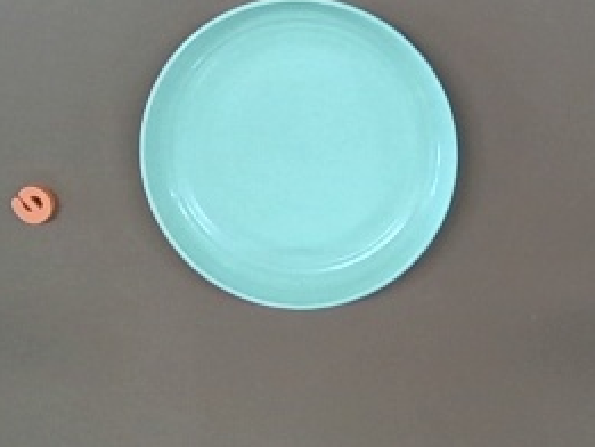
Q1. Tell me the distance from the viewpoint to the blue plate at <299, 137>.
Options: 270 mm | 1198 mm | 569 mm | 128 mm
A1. 569 mm

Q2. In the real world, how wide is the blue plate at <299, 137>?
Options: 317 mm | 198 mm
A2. 198 mm

